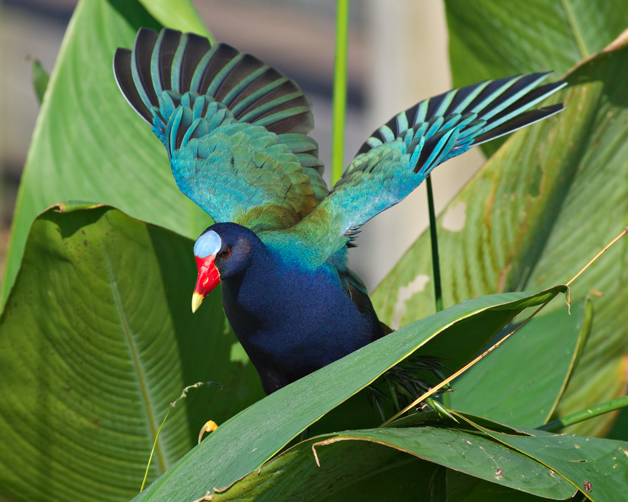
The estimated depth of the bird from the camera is 0.72 m.
